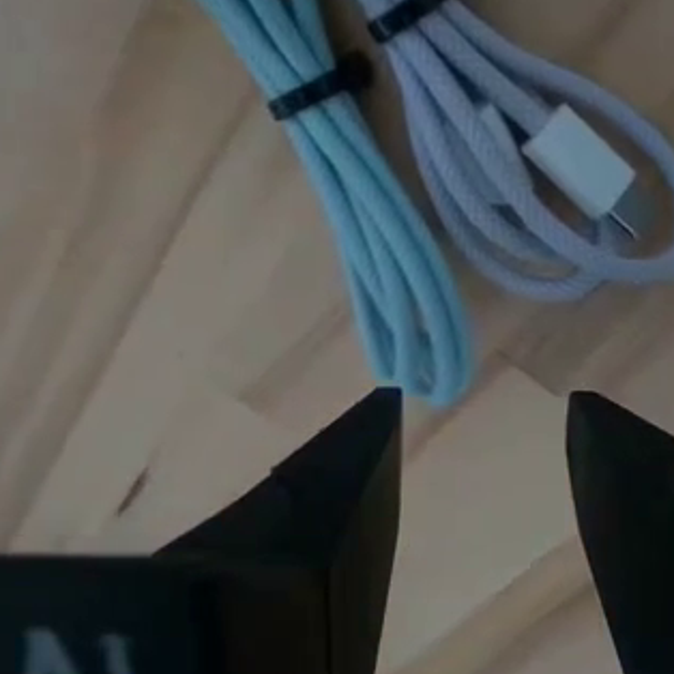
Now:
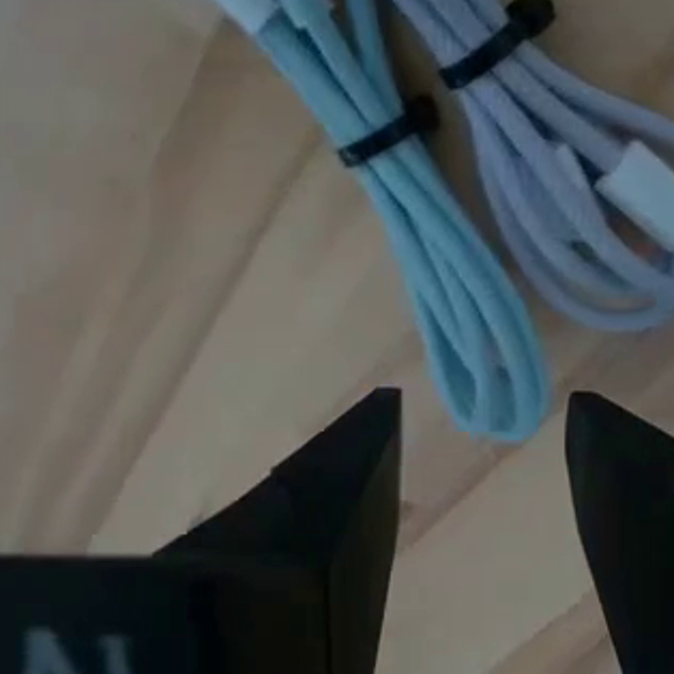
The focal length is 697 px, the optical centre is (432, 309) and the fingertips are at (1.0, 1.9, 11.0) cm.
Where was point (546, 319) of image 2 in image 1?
[471, 283]
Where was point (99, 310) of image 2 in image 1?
[39, 263]
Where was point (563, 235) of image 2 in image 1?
[488, 197]
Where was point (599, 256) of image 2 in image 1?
[524, 221]
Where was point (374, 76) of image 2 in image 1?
[305, 27]
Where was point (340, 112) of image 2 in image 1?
[270, 63]
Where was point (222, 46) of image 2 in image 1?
out of view
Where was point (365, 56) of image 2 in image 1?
[296, 7]
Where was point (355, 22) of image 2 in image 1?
out of view
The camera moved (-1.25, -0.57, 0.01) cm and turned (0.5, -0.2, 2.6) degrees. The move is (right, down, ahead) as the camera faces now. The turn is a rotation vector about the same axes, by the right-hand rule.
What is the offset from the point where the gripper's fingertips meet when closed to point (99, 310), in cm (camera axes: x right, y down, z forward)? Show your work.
In image 1: (39, 263)
Lens distortion: small
Without the rotation = (39, 263) rotated by (-0.5, 0.2, -2.6) degrees = (41, 287)
Parallax in x = 41 − 99 = -58 px
Pixels from centre = 41 − 432 = -391 px
Depth = (focal length × move right − pixels from centre × move ahead) ÷ parallax = (697 × (-1.25) − (-391) × 0.01) ÷ (-58) = (-871.25 − (-3.91)) ÷ (-58) = -867.34 ÷ (-58) = 15.0 cm
Right of the camera = (x − centre x) × depth ÷ focal length = (99 − 432) × 15.0 ÷ 697 = -7.2 cm
Down from the camera = (y − centre y) × depth ÷ focal length = (310 − 309) × 15.0 ÷ 697 = 0.0 cm
Offset = (right, down, depth) − fingertips = (-7.2, 0.0, 15.0) − (1.0, 1.9, 11.0) = (-8.2, -1.9, 4.0) cm
Between the fingers? no
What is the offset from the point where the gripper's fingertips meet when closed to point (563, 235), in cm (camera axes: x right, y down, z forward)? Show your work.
In image 1: (488, 197)
Lens distortion: small
Without the rotation = (488, 197) rotated by (-0.5, 0.2, -2.6) degrees = (485, 201)
Parallax in x = 485 − 563 = -78 px
Pixels from centre = 485 − 432 = 53 px
Depth = (focal length × move right − pixels from centre × move ahead) ÷ parallax = (697 × (-1.25) − 53 × 0.01) ÷ (-78) = (-871.25 − 0.53) ÷ (-78) = -871.78 ÷ (-78) = 11.2 cm
Right of the camera = (x − centre x) × depth ÷ focal length = (563 − 432) × 11.2 ÷ 697 = 2.1 cm
Down from the camera = (y − centre y) × depth ÷ focal length = (235 − 309) × 11.2 ÷ 697 = -1.2 cm
Offset = (right, down, depth) − fingertips = (2.1, -1.2, 11.2) − (1.0, 1.9, 11.0) = (1.1, -3.1, 0.2) cm
Between the fingers? no
